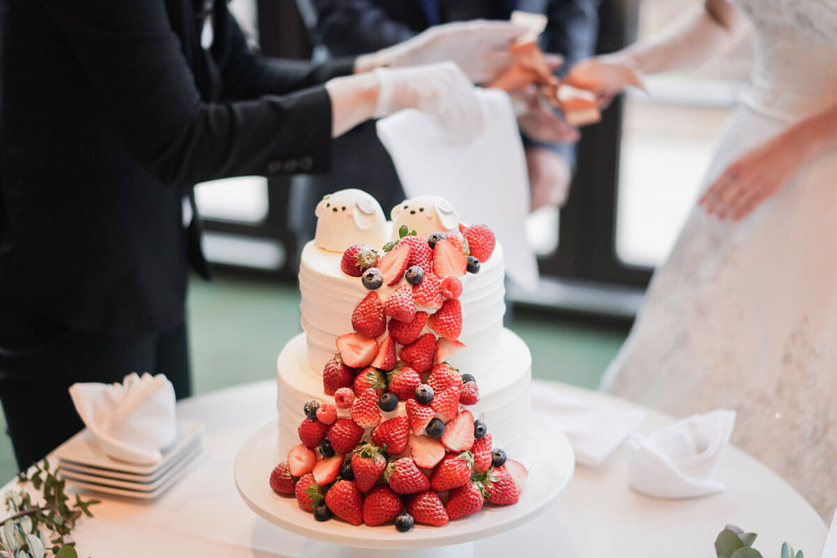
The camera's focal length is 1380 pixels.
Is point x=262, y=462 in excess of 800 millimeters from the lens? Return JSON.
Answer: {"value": true}
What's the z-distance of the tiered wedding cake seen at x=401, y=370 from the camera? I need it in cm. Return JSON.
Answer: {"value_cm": 118.0}
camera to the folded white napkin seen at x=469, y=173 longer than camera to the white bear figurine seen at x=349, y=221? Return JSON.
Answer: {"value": true}
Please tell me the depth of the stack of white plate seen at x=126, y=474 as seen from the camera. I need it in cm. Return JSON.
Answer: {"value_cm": 137.5}
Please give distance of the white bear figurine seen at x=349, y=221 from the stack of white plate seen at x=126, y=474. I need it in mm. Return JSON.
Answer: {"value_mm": 352}
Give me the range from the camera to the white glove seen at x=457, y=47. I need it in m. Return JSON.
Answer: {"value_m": 1.748}
